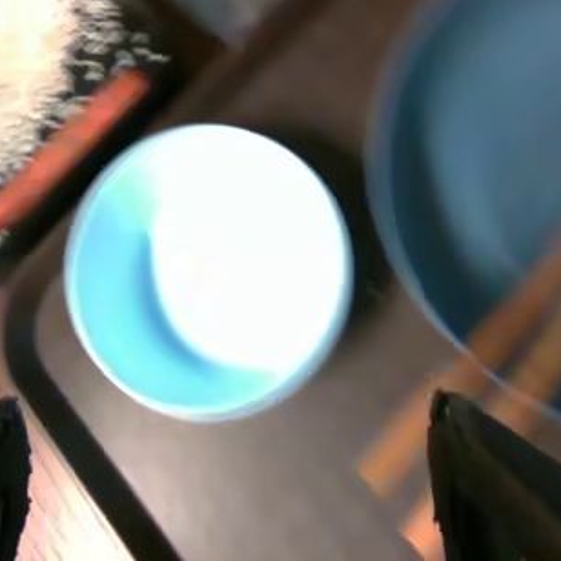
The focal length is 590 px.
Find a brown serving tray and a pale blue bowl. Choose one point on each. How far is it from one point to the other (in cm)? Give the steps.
Brown serving tray: at (239, 489), depth ≈ 26.8 cm
Pale blue bowl: at (206, 266), depth ≈ 29.0 cm
Gap in the image plane ≈ 10.1 cm
Depth gap = 29.0 - 26.8 = 2.2 cm
Straight-line distance = sqrt(gap in the image plane^2 + depth gap^2) = sqrt(10.1^2 + 2.2^2) = 10.3 cm
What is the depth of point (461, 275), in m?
0.25
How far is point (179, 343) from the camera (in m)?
0.28
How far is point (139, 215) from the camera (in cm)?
28.7
